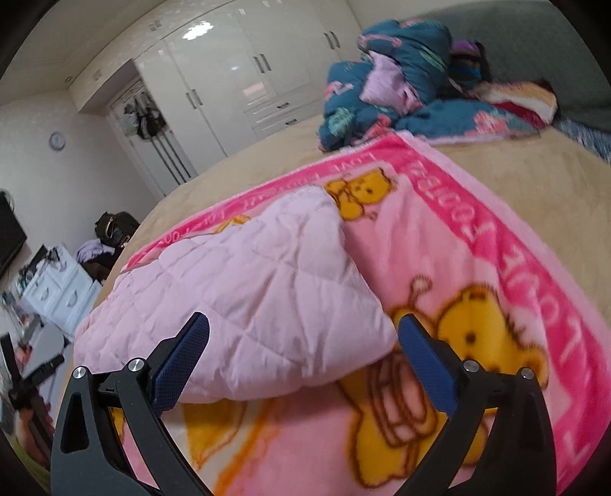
more remote of the surface at 295,174 and the surface at 343,315 - the surface at 295,174
more remote of the surface at 293,176 and the surface at 298,447 - the surface at 293,176
more remote of the surface at 414,277 and the surface at 372,263 - the surface at 372,263
viewer distance to the surface at 214,388 - 173 millimetres
Distance (the surface at 414,277, the surface at 343,315) - 130 millimetres
